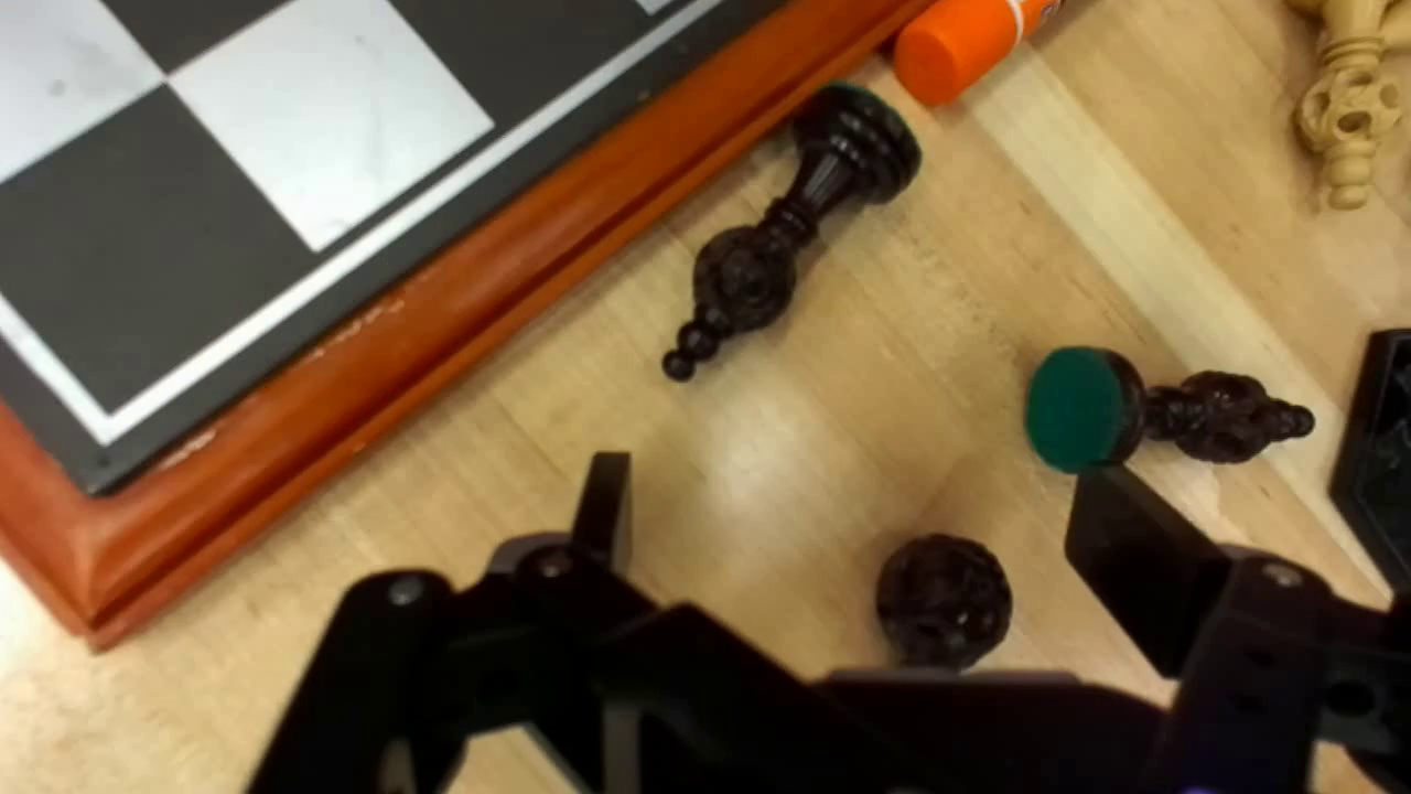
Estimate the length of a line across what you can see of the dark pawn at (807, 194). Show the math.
True size ≈ 5.6 cm
Edges: (694, 311), (891, 109)
Apparent size = √((891 - 694)² + (311 - 109)²) = 282 px
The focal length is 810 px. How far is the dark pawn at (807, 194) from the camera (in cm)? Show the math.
Depth = focal length · true size / apparent size = 810 · 5.6 / 282 = 16.1 cm
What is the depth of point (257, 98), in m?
0.147
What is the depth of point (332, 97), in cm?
15.0
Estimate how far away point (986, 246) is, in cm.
19.3
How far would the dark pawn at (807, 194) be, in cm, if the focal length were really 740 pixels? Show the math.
Depth = focal length · true size / apparent size = 740 · 5.6 / 282 = 14.7 cm
